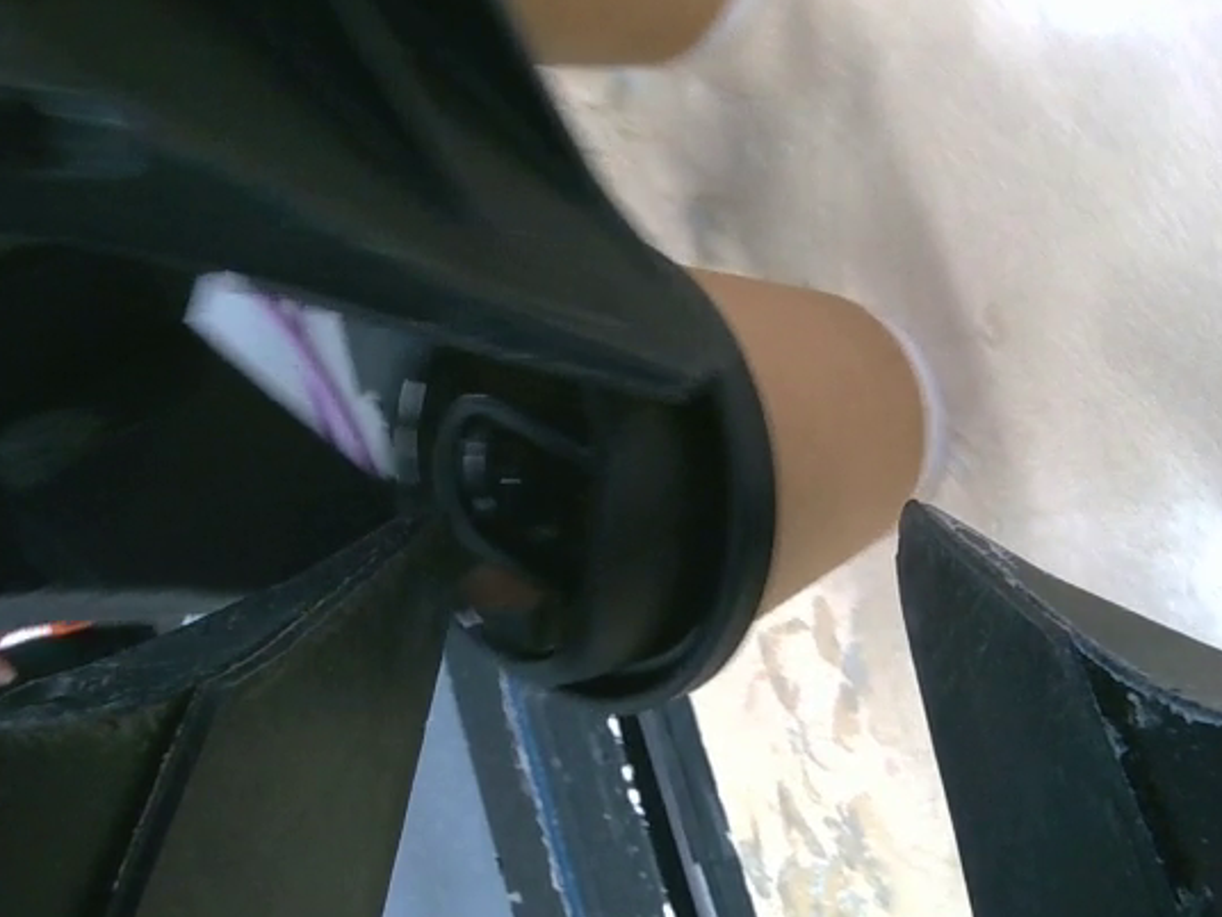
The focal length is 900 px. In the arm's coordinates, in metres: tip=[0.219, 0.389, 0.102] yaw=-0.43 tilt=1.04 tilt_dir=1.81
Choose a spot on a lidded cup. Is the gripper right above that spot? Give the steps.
Lidded cup: at (824, 448)
Spot straight below the gripper: (673, 523)
Error right in the picture ≈ 0.007 m
Error up in the picture ≈ 0.010 m
Picture right, in the arm's axes = (cos(yaw), sin(yaw)) = (cos(-0.43), sin(-0.43)) = (0.909, -0.417)
Picture up, in the arm's axes = (-sin(yaw), cos(yaw)) = (0.417, 0.909)
Move = error right · picture right + error up · picture up = 0.007 · (0.909, -0.417) + 0.010 · (0.417, 0.909) = (0.011, 0.006) m
New position = tip + move = (0.219, 0.389) + (0.011, 0.006) = (0.230, 0.395) m
Distance to move = √(0.011² + 0.006²) = 0.013 m
Lined up (within 0.02 m)? 0.013 < 0.02, so yes
